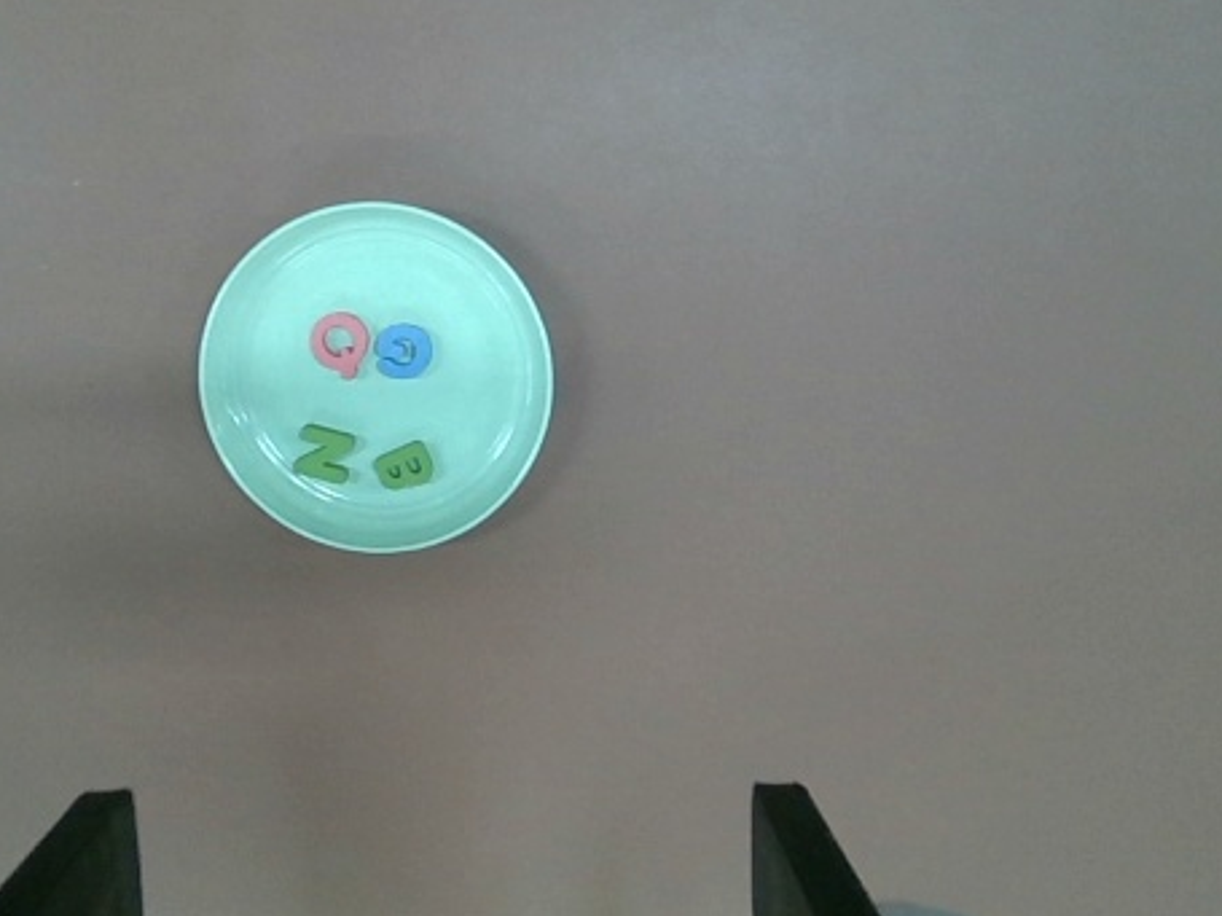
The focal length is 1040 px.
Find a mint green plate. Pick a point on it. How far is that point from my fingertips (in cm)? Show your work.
Where the fingertips would meet: at (445, 804), depth ≈ 16.4 cm
Mint green plate: at (374, 355), depth ≈ 60.0 cm
Ahead = object depth - fingertip depth = 60.0 - 16.4 = 43.6 cm
Right of the fingertips ≈ -6.9 cm
Down from the fingertips ≈ -10.0 cm
Distance = √(ahead² + right² + down²) = √(43.6² + (-6.9)² + (-10.0)²) = 45.3 cm
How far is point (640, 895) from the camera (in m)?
0.67
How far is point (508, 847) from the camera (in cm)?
66.4
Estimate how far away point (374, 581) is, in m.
0.63
